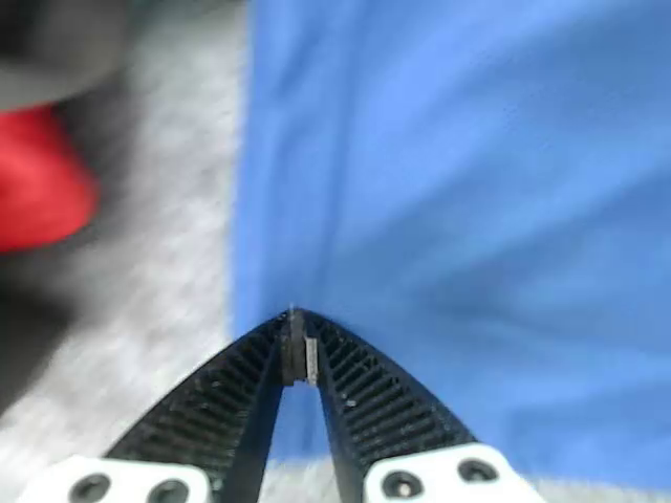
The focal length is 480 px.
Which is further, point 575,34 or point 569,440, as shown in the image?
point 569,440

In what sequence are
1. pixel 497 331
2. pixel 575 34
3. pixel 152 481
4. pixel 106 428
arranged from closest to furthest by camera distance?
1. pixel 152 481
2. pixel 575 34
3. pixel 497 331
4. pixel 106 428

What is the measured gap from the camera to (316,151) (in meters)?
0.115

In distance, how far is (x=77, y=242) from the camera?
0.418ft

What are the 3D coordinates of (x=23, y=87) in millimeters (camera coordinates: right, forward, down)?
(-47, 74, -25)

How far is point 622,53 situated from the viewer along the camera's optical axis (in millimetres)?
102

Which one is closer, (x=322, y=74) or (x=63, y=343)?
(x=322, y=74)

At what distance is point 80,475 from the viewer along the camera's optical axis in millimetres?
72

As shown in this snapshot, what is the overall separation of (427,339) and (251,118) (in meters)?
0.072

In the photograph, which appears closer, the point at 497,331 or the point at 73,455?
the point at 497,331

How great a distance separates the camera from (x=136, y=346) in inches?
5.45

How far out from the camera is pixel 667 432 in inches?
5.15

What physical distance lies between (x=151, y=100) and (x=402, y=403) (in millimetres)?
88

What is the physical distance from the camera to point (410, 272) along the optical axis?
0.121 m

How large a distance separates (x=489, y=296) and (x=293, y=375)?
0.175ft

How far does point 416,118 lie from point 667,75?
5.4 cm

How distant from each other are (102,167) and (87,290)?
0.036 meters

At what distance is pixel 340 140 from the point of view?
115 millimetres

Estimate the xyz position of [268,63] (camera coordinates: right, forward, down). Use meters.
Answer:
(-0.013, 0.110, -0.042)

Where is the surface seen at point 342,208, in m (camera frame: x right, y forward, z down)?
(0.004, 0.117, -0.010)

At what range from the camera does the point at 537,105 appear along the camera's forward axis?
10.7 cm

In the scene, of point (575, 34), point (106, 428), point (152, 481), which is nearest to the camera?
point (152, 481)

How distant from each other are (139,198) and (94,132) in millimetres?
19
